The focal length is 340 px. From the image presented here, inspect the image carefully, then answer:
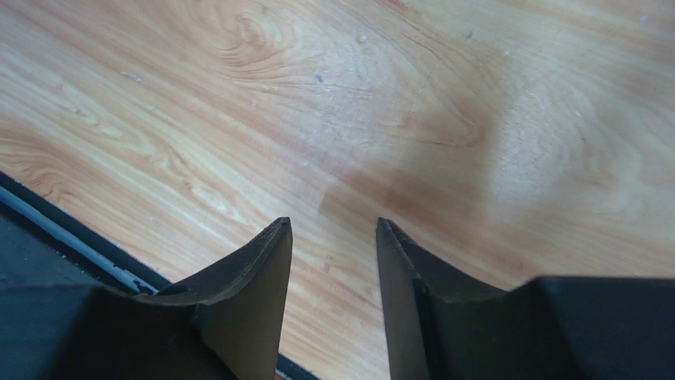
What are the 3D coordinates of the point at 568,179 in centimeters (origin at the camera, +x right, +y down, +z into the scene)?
(9.0, -0.4, 13.0)

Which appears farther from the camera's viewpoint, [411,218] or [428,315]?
[411,218]

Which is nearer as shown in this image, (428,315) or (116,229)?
(428,315)

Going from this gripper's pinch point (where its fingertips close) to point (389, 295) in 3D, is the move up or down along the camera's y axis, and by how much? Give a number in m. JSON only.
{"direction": "down", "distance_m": 0.018}

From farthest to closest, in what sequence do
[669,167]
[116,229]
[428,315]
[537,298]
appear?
[116,229]
[669,167]
[428,315]
[537,298]

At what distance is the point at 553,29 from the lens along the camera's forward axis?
0.388 feet

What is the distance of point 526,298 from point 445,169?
11.1 cm

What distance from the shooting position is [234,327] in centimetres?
7.2

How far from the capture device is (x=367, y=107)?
148 mm

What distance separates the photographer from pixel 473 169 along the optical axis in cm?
14.0

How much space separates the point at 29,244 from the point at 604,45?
1.233 feet

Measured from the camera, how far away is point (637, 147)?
11.9 centimetres

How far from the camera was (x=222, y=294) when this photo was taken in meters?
0.072

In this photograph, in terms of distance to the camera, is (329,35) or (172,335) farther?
(329,35)

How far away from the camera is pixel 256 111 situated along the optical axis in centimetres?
16.6

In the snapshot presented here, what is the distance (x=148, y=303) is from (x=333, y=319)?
0.158 meters

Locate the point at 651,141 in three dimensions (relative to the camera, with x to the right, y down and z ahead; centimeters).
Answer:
(11.1, -1.6, 11.8)

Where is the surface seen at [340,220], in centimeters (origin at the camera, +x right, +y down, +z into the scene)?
(0.4, 1.6, 16.8)

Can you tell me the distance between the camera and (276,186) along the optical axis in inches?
6.89

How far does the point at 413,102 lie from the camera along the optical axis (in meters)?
0.141

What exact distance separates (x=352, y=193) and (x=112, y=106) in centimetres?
15.2

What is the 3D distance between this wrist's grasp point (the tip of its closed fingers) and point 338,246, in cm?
2.6

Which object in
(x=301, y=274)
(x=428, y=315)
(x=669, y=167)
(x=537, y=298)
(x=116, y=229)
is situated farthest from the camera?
(x=116, y=229)

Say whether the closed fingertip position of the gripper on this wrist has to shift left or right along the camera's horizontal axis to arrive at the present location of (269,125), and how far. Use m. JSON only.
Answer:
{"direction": "left", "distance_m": 0.031}

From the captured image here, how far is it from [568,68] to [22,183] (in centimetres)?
34.0

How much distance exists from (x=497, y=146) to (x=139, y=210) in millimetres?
207

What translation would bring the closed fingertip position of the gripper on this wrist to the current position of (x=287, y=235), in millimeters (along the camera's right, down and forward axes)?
(-19, 3, -6)
